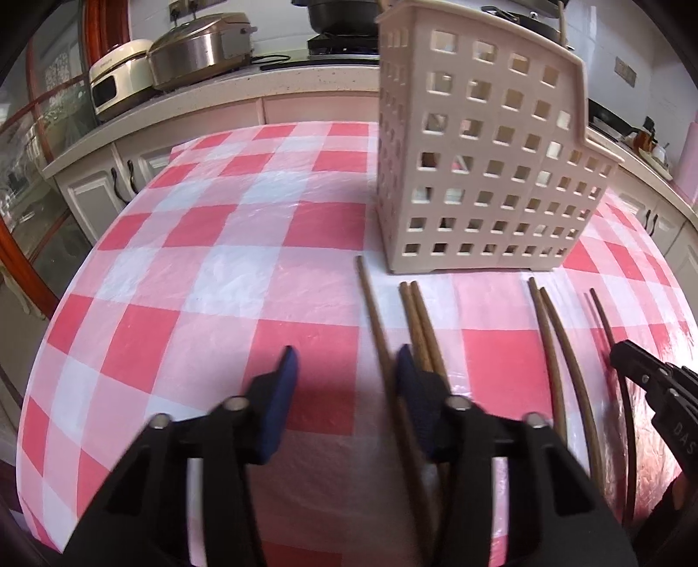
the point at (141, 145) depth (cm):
37.9
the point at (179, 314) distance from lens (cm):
14.7
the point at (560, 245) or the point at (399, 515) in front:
point at (399, 515)
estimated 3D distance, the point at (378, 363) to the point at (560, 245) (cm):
14.9
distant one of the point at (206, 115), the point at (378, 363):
point at (206, 115)
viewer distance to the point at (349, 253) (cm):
17.7
